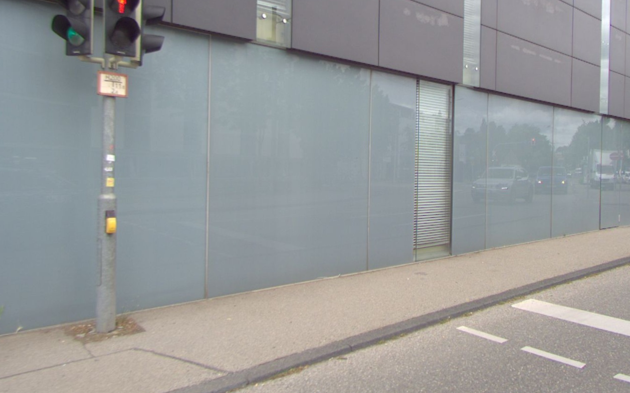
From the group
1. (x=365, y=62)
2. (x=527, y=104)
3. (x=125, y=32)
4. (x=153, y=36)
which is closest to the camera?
(x=125, y=32)

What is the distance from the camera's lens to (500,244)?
30.3 feet

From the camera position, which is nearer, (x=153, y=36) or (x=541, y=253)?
(x=153, y=36)

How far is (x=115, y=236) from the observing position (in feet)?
14.7

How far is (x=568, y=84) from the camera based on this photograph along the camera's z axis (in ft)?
34.0

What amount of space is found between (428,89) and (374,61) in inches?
57.6

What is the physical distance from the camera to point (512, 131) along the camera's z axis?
934 cm

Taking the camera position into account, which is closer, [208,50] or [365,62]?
[208,50]

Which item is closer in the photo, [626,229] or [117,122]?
[117,122]

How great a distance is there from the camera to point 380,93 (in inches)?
279

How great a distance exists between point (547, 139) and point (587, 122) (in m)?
1.77

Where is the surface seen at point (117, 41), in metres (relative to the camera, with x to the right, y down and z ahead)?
(-1.65, -1.26, 4.16)

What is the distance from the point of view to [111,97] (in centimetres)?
488

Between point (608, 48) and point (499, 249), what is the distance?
6.62 metres

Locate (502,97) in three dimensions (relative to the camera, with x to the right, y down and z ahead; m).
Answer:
(3.50, -1.77, 9.06)

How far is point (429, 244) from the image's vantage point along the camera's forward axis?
803 cm

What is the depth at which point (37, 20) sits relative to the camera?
176 inches

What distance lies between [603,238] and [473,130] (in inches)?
151

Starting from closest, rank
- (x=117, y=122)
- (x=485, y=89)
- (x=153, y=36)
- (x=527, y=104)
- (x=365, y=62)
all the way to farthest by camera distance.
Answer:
(x=153, y=36), (x=117, y=122), (x=365, y=62), (x=485, y=89), (x=527, y=104)

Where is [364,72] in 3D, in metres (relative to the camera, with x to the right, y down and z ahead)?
(0.71, -1.70, 6.94)

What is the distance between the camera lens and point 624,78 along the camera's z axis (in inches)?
482

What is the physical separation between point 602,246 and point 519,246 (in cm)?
150

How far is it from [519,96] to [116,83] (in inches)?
300
